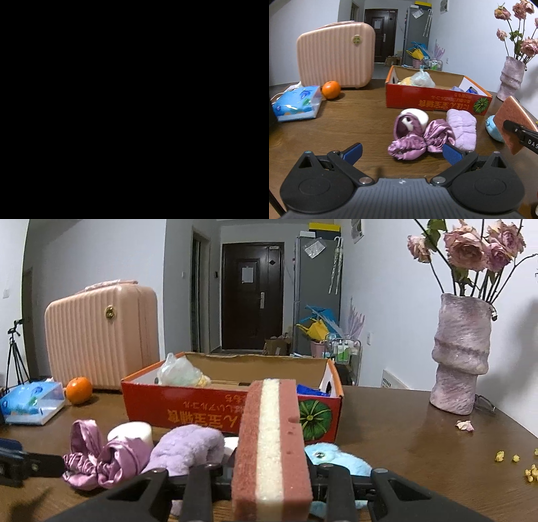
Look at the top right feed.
Work out how far the lilac fluffy cloth at x=462, y=129 is from the camera's viewpoint. Use centimetres. Format: JSON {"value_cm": 22.1}
Of the spot at pixel x=412, y=130 and the spot at pixel x=300, y=89, which one is farther from the camera? Format: JSON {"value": "spot at pixel x=300, y=89"}
In this photo, does the spot at pixel x=430, y=112 lie less than 23 cm from the point the shot was taken from? Format: JSON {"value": false}
Okay, the spot at pixel x=472, y=94 versus the spot at pixel x=399, y=59: which one's closer to the camera? Format: JSON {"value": "spot at pixel x=472, y=94"}
